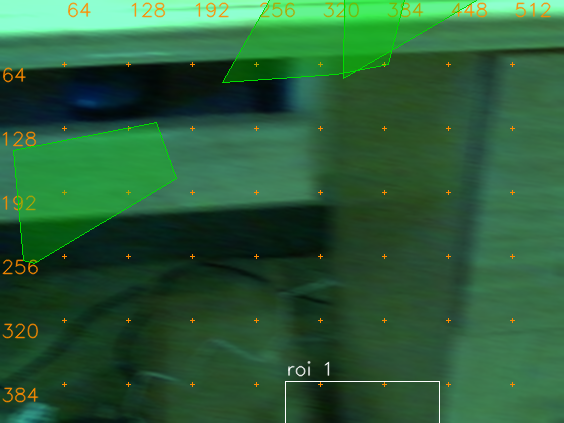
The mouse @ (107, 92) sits 39.8cm from the camera.
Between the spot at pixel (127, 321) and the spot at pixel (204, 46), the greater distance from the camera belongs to the spot at pixel (127, 321).
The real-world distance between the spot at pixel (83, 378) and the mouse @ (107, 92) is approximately 102.2cm.
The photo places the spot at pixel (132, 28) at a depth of 37.9cm.
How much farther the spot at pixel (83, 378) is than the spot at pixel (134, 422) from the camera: 21.4cm.
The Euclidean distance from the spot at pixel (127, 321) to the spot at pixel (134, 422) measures 39.1cm.
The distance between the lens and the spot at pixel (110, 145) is 38.6cm.
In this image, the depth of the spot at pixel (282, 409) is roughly 102.5cm.
